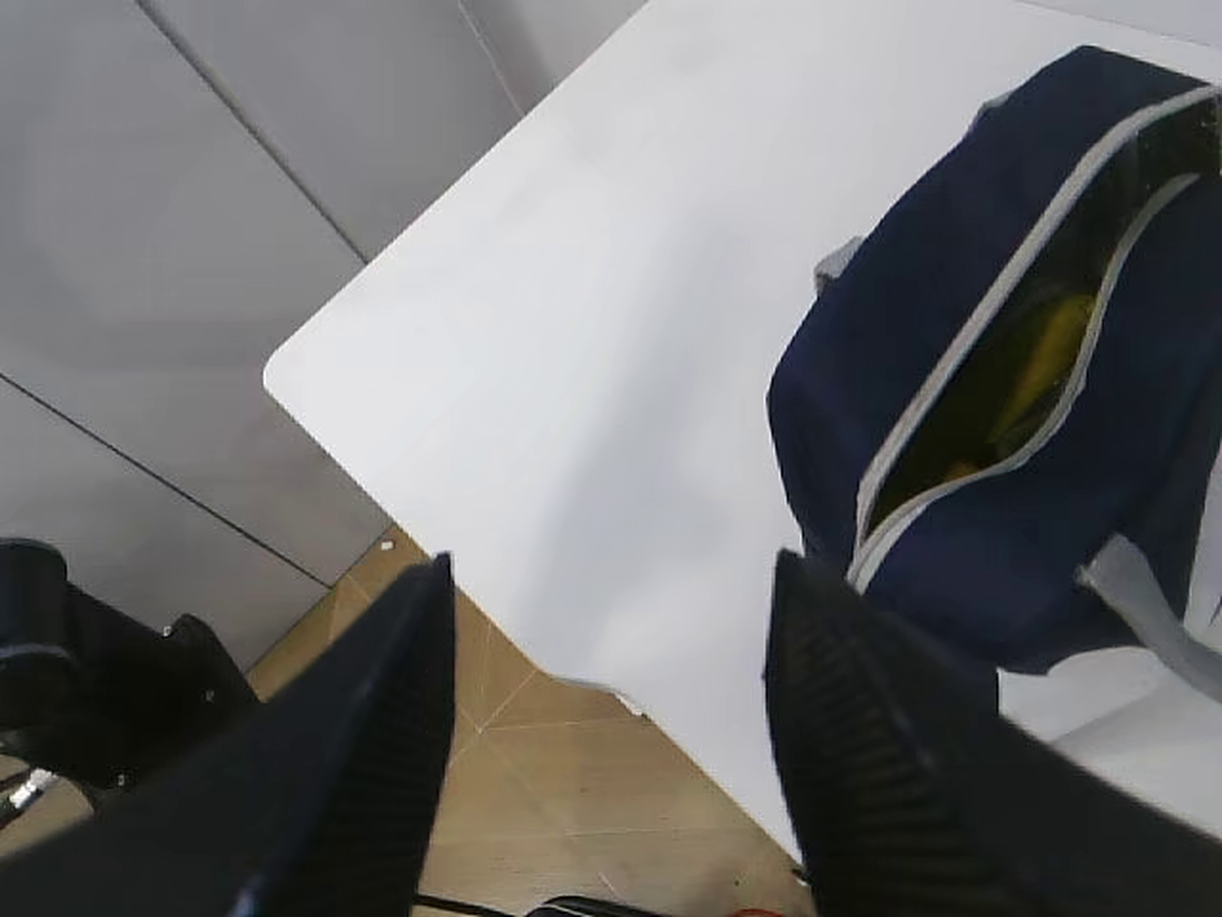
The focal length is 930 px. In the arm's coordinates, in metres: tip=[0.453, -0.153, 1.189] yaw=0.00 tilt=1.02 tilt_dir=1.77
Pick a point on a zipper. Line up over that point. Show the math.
Zipper: at (871, 553)
Going straight down, the gripper lands at: (861, 901)
Offset right in the image ~ 0.034 m
Offset up in the image ~ 0.088 m
Image right, in the arm's axes = (cos(yaw), sin(yaw)) = (cos(0.00), sin(0.00)) = (1.000, 0.000)
Image up, in the arm's axes = (-sin(yaw), cos(yaw)) = (0.000, 1.000)
Move = offset right * image right + offset up * image up = 0.034 * (1.000, 0.000) + 0.088 * (0.000, 1.000) = (0.034, 0.088) m
New position = tip + move = (0.453, -0.153) + (0.034, 0.088) = (0.487, -0.065) m
Distance to move = sqrt(0.034**2 + 0.088**2) = 0.094 m
Already lined up (within 0.02 m)? 0.094 >= 0.02, so no
